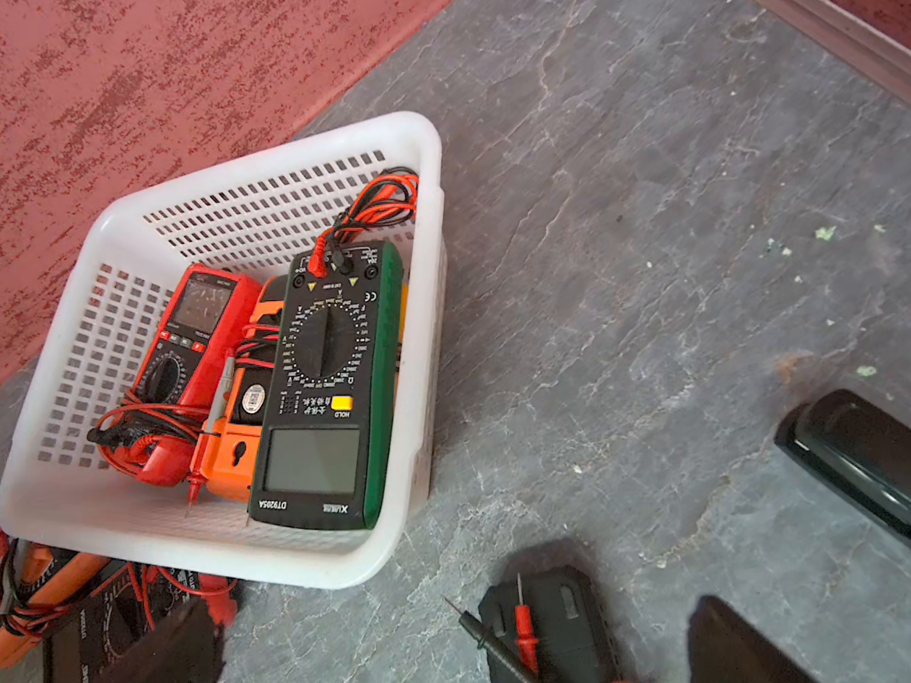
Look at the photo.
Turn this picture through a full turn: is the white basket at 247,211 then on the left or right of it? left
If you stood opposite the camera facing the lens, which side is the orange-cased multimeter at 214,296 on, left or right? right
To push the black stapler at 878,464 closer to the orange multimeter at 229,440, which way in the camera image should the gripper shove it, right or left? left
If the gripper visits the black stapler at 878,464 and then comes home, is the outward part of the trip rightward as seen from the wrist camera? yes
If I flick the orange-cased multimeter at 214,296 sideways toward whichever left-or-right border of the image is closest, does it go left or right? left
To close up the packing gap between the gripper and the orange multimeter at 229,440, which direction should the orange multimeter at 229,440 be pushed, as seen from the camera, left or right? right
